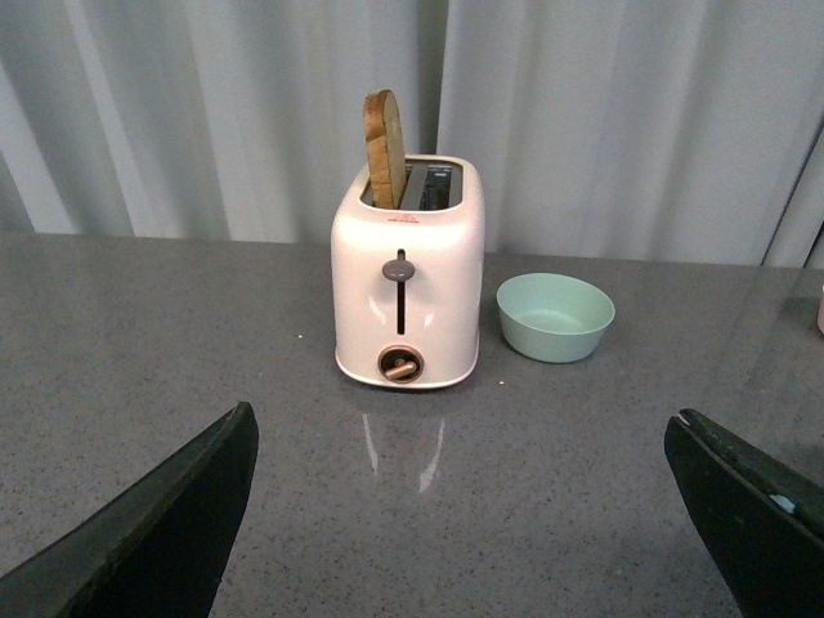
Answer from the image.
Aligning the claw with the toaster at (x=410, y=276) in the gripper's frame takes 0.4 inches to the left and 3.7 inches down.
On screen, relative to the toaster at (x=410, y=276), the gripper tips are lower.
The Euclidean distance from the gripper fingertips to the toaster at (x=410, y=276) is 11.1 inches.
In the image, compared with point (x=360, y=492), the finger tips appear higher.
